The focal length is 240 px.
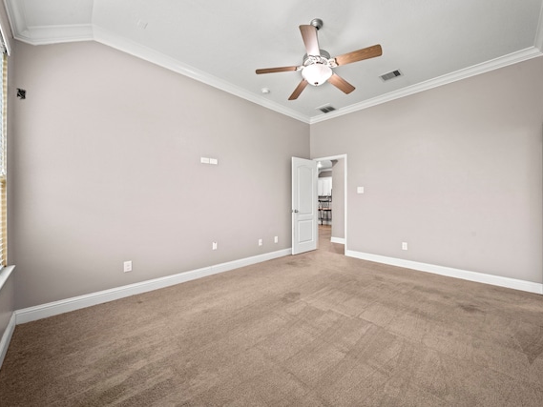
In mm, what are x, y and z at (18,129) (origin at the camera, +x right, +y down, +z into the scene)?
(-2427, -719, 2450)

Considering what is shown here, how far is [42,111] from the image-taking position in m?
2.56

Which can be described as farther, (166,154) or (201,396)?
(166,154)

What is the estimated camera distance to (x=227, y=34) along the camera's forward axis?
9.19 feet

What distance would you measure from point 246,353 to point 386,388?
3.30ft

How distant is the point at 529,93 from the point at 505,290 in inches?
101

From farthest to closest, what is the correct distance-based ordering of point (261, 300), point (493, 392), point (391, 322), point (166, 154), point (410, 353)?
point (166, 154) → point (261, 300) → point (391, 322) → point (410, 353) → point (493, 392)

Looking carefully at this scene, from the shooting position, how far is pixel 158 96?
3.30 meters

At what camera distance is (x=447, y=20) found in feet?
7.91

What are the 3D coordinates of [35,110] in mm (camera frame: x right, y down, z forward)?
(-2344, -936, 2529)

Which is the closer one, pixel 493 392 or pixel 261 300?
pixel 493 392

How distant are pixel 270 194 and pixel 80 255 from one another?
9.72 feet

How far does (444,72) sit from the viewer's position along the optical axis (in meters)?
3.43

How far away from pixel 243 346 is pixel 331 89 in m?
3.97

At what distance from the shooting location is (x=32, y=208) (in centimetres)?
251

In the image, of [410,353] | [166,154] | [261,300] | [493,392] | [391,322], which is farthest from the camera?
[166,154]

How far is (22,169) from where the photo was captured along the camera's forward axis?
8.09 feet

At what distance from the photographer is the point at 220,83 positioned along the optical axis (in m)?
3.89

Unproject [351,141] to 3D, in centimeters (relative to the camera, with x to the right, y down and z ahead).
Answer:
(167, -128, 480)

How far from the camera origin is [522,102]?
2.93 m

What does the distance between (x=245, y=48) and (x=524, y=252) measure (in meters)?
4.48

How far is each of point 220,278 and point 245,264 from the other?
2.36ft

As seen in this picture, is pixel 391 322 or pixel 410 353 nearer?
pixel 410 353
